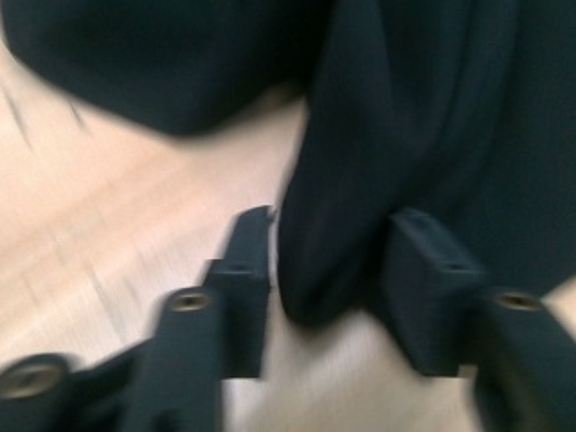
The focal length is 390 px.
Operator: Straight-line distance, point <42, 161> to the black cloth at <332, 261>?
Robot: Approx. 12.4 centimetres.
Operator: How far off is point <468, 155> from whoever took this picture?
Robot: Approx. 12.2 centimetres.
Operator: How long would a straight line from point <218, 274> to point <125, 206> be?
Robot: Approx. 8.2 centimetres.
